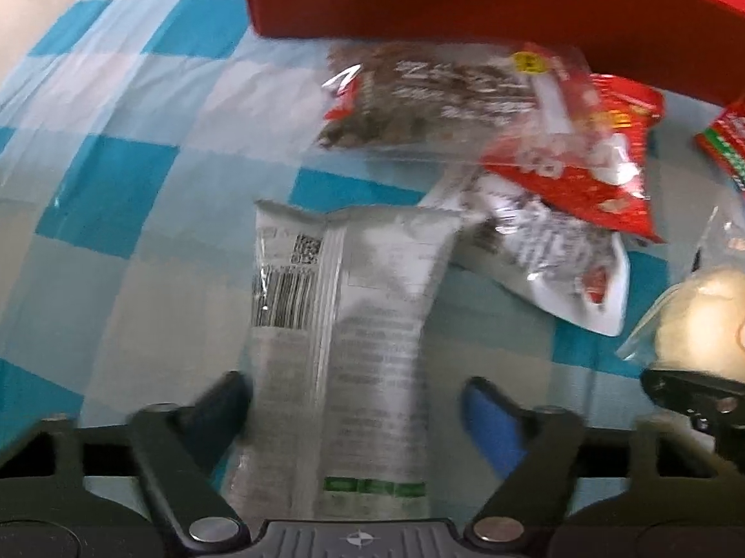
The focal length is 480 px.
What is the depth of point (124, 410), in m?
0.156
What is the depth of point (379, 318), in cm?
14.7
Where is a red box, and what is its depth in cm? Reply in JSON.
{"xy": [691, 30], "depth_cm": 17.8}
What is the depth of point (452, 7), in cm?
19.9
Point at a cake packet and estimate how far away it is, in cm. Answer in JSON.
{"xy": [344, 284], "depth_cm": 15.1}
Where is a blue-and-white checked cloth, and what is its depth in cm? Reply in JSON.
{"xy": [75, 260], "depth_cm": 17.6}
